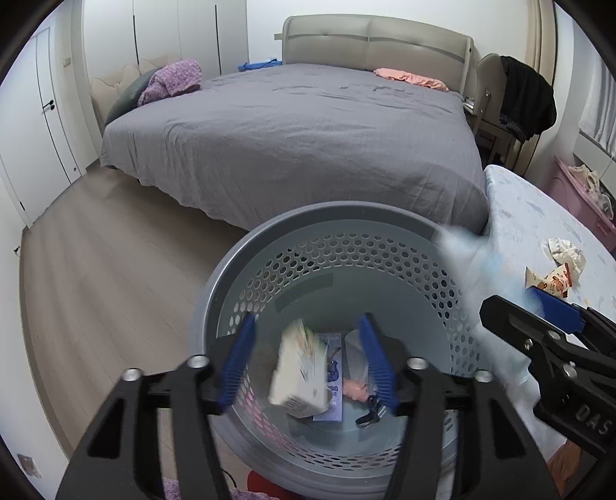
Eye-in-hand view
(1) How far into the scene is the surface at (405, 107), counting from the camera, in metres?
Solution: ~0.531 metres
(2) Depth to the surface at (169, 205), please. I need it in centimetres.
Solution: ~100.5 centimetres
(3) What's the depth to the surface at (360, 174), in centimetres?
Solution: ~33.3 centimetres
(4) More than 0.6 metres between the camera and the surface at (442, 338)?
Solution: no
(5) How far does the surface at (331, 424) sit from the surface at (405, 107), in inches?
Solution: ~30.1 inches
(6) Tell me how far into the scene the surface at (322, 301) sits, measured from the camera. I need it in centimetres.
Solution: ~33.9 centimetres
